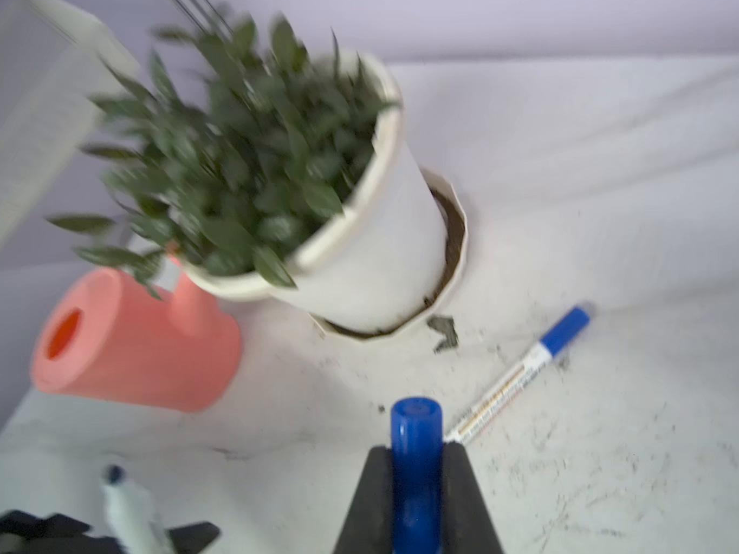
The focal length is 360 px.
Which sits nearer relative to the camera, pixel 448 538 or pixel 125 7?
pixel 448 538

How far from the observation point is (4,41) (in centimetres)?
46.0

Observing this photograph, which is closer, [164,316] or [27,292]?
[164,316]

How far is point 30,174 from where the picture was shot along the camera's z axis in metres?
0.423

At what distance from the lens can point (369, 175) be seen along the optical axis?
0.180m

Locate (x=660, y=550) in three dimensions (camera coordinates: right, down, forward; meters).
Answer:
(0.151, 0.132, 0.178)

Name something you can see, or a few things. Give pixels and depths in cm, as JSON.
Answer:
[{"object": "blue pen cap", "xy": [416, 447], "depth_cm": 8.6}]

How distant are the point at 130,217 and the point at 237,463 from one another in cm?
21.6

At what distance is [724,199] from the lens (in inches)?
8.43

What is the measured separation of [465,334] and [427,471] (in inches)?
7.76

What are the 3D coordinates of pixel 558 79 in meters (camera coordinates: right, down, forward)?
(0.178, -0.174, 0.315)

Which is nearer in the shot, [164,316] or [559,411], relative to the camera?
[559,411]

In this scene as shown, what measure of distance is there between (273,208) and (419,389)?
169 mm

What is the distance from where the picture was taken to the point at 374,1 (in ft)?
1.358

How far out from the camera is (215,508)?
0.330 metres

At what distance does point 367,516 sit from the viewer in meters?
0.072

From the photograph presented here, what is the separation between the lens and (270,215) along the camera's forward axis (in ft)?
0.612

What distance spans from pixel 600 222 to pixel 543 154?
0.079 m
